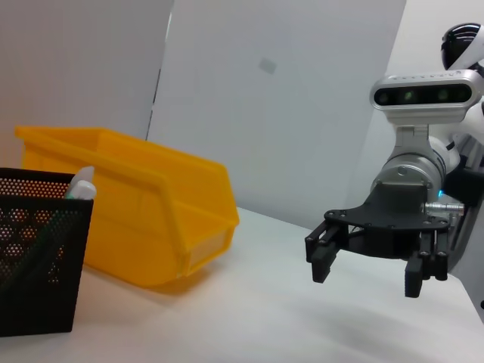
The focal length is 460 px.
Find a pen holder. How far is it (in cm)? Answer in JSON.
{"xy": [35, 265], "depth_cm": 33.7}
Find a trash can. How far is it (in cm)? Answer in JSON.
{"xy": [151, 220], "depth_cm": 43.5}
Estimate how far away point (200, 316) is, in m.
0.436
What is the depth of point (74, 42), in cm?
61.4
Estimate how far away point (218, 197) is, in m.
0.543
